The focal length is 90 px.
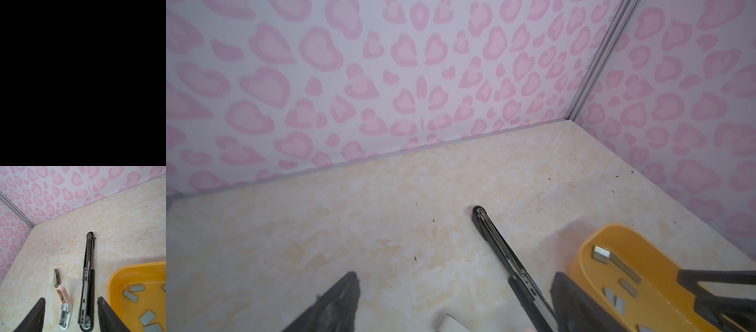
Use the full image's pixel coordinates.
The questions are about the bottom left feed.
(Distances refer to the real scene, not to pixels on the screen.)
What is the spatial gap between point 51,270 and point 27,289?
0.14m

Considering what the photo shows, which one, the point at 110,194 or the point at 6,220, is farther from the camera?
the point at 6,220

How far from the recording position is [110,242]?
338mm

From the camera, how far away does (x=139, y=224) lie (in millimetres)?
327

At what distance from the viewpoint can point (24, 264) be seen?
518 millimetres

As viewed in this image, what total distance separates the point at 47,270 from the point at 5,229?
1.779ft

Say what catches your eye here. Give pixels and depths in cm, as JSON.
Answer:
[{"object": "tray", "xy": [110, 285], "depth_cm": 20.3}]

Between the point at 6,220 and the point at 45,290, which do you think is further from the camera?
the point at 6,220

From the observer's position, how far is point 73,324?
0.820 feet

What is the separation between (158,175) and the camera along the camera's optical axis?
1.405ft

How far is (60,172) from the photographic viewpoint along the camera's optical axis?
1.515 feet

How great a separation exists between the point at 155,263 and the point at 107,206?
1.103 ft

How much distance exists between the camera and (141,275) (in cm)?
22.2

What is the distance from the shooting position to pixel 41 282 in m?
0.38

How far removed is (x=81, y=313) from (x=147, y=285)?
163mm

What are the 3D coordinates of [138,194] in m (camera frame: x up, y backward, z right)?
(0.200, -0.399, 0.215)

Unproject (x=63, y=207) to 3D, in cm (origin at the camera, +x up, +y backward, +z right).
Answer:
(26.6, -61.8, -13.9)

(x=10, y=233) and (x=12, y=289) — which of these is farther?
(x=10, y=233)
